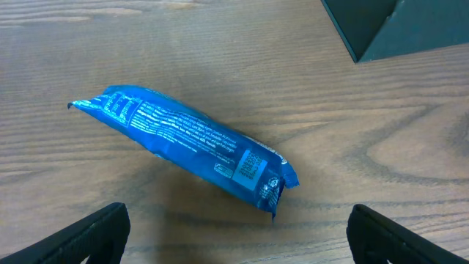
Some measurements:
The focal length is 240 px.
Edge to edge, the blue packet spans 0.043 metres.
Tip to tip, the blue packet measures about 0.154 metres.
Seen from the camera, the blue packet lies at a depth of 0.165 metres.
